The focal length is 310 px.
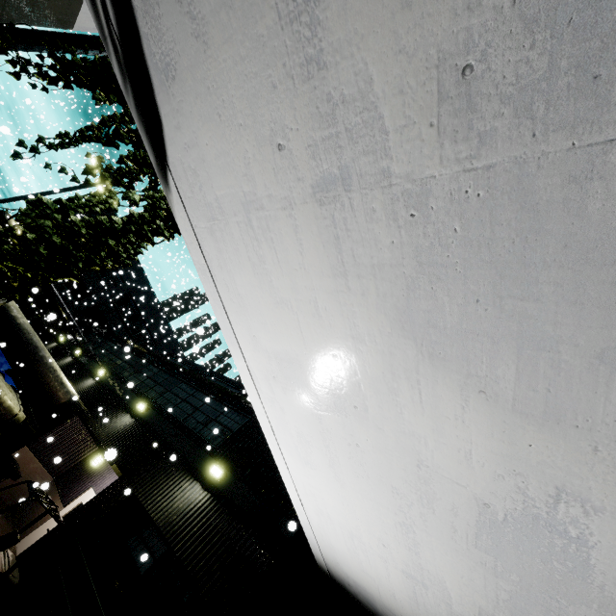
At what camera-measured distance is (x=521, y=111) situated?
1.09 m

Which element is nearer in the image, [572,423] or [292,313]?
[572,423]

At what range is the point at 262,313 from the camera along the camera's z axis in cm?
284

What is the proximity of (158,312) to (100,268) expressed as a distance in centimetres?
3661

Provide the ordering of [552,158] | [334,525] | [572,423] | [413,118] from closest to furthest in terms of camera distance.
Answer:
1. [552,158]
2. [413,118]
3. [572,423]
4. [334,525]

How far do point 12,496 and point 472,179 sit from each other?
1858 centimetres

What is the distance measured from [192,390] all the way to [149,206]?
467 inches

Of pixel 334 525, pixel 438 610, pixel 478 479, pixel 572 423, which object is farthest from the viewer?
pixel 334 525

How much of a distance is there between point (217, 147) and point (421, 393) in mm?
2218

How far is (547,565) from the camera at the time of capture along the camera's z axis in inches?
77.6

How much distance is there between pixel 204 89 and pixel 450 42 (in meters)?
1.59

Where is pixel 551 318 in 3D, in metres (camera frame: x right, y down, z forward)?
(1.05, 0.04, 1.33)

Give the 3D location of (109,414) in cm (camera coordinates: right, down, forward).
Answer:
(-843, 451, 1307)

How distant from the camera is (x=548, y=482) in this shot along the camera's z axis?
1.70 meters

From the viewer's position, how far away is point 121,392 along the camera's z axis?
1457 centimetres

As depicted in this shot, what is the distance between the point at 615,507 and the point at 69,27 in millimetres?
5125

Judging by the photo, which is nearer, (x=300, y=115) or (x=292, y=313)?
(x=300, y=115)

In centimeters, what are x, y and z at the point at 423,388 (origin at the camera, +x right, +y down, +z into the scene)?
(74, 52, 197)

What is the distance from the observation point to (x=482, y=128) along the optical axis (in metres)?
1.19

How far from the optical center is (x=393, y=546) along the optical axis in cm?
323

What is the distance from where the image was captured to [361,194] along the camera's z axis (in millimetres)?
1647

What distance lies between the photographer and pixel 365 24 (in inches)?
50.6
